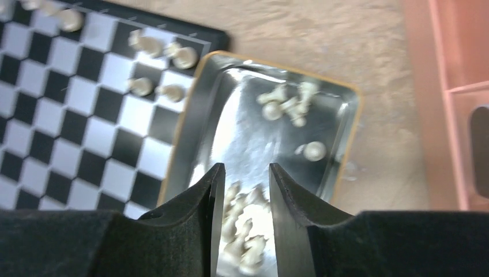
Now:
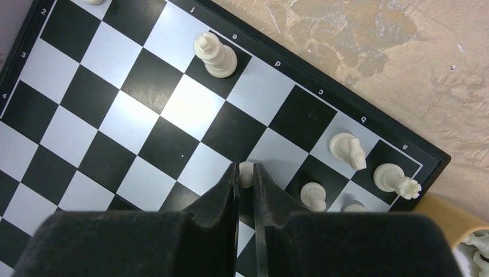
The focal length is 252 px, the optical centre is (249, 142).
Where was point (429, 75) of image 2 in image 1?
out of view
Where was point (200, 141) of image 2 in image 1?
[71, 75]
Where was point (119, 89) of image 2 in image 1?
[22, 58]
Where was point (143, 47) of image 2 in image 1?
[30, 27]
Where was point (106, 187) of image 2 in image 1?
[25, 124]
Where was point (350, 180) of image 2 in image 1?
[164, 70]
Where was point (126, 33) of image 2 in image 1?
[20, 22]
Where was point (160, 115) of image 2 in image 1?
[46, 66]
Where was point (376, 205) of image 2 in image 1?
[187, 82]
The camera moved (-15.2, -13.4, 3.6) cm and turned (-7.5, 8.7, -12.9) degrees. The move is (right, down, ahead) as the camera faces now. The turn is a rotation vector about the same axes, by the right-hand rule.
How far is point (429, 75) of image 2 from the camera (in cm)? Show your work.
Same point in image 1: out of view, so can't triangulate
Depth by eye ≈ 16.5 cm
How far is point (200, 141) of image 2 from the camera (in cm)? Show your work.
Same point in image 1: (71, 75)
Lens distortion: small
Corrected for the turn = (71, 75) rotated by (7.5, -8.7, 12.9) degrees = (21, -25)
Parallax in x = 21 - 200 = -179 px
Pixels from centre = 21 - 249 = -228 px
Depth = (focal length * move right - pixels from centre * move ahead) / parallax = (252 * (-15.2) - (-228) * 3.6) / (-179) = (-3830.4 - (-820.8)) / (-179) = -3009.6 / (-179) = 16.8 cm
